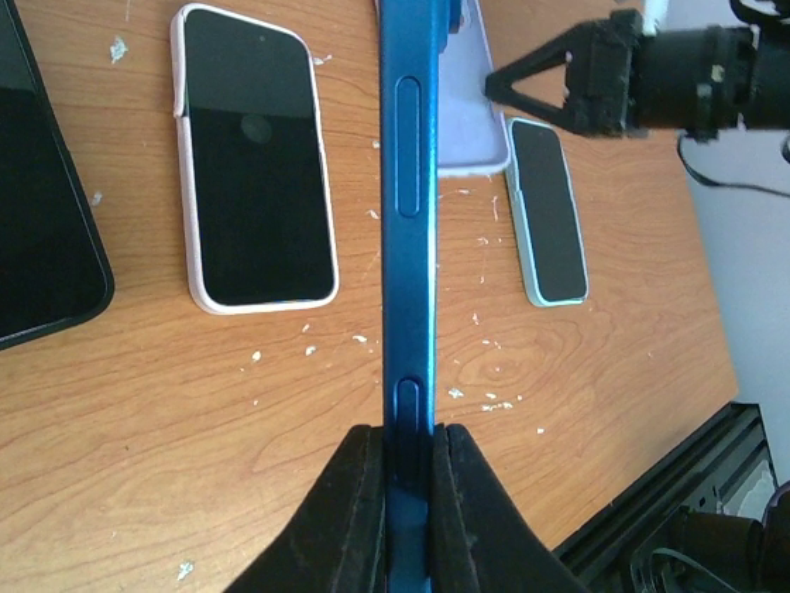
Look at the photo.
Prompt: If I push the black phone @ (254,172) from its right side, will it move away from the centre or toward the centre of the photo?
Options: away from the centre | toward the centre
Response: away from the centre

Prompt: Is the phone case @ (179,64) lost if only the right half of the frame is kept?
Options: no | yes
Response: yes

